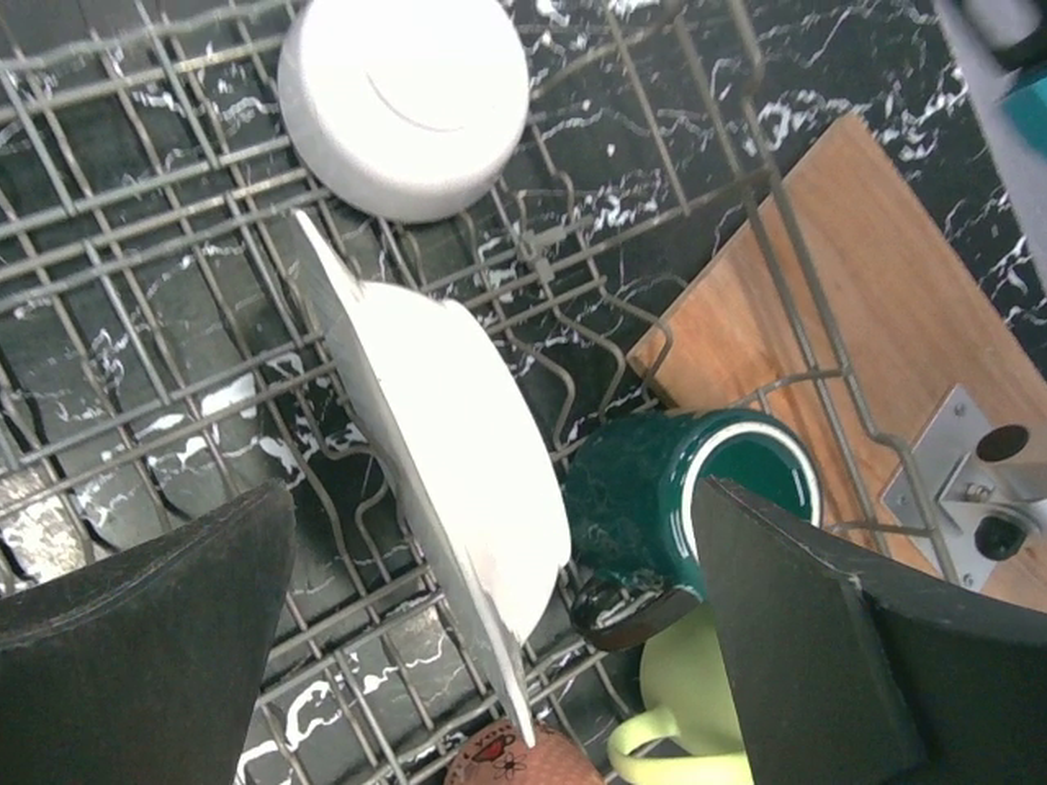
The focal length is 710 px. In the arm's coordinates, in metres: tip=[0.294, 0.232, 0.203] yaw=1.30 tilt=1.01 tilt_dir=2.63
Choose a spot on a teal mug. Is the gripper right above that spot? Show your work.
Teal mug: at (640, 465)
Going straight down, the gripper lands at: (455, 487)
Offset right in the image ≈ 0.109 m
Offset up in the image ≈ 0.005 m
Image right, in the arm's axes = (cos(yaw), sin(yaw)) = (cos(1.30), sin(1.30)) = (0.267, 0.964)
Image up, in the arm's axes = (-sin(yaw), cos(yaw)) = (-0.964, 0.267)
Move = offset right × image right + offset up × image up = 0.109 × (0.267, 0.964) + 0.005 × (-0.964, 0.267) = (0.024, 0.106) m
Target = tip + move = (0.294, 0.232) + (0.024, 0.106) = (0.318, 0.338) m
Length of the move = √(0.024² + 0.106²) = 0.109 m
Lined up (within 0.02 m)? 0.109 ≥ 0.02, so no
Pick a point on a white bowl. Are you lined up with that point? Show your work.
White bowl: at (399, 69)
Going straight down, the gripper lands at: (455, 487)
Offset right in the image ≈ 0.004 m
Offset up in the image ≈ 0.158 m
Image right, in the arm's axes = (cos(yaw), sin(yaw)) = (cos(1.30), sin(1.30)) = (0.267, 0.964)
Image up, in the arm's axes = (-sin(yaw), cos(yaw)) = (-0.964, 0.267)
Move = offset right × image right + offset up × image up = 0.004 × (0.267, 0.964) + 0.158 × (-0.964, 0.267) = (-0.151, 0.046) m
Target = tip + move = (0.294, 0.232) + (-0.151, 0.046) = (0.143, 0.278) m
Length of the move = √((-0.151)² + 0.046²) = 0.158 m
Lined up (within 0.02 m)? 0.158 ≥ 0.02, so no
